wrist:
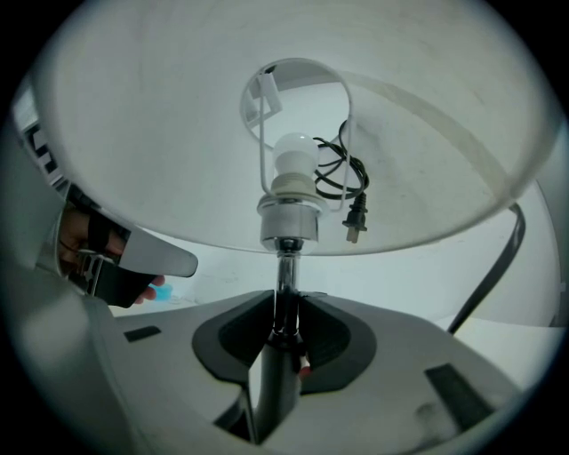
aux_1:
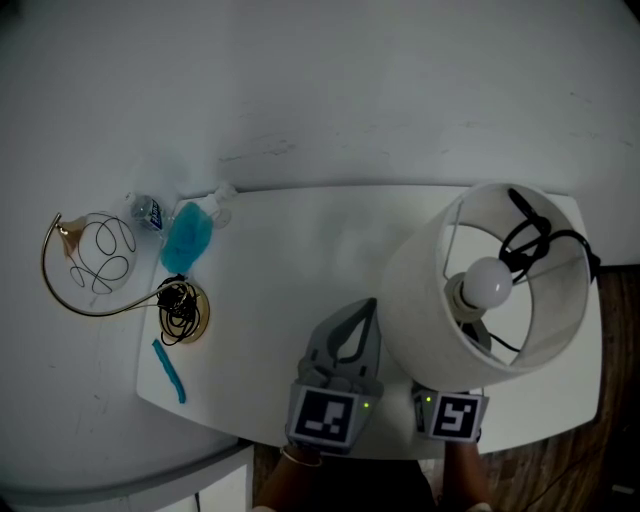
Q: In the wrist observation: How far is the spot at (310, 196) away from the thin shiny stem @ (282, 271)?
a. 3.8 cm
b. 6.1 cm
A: b.
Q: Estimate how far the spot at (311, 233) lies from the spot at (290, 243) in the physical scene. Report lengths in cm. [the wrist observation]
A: 1.8 cm
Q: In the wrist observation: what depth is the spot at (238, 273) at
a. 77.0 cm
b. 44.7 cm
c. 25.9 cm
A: b.
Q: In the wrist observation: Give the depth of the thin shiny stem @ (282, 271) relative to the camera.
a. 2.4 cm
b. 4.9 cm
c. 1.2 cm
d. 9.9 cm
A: d.
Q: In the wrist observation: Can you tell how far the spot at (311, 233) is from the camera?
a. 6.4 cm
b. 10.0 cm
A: b.
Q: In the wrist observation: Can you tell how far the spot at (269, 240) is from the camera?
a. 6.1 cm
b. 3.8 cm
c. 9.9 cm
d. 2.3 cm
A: c.
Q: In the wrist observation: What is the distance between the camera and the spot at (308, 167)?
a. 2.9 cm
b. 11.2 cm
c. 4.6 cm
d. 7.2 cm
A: b.
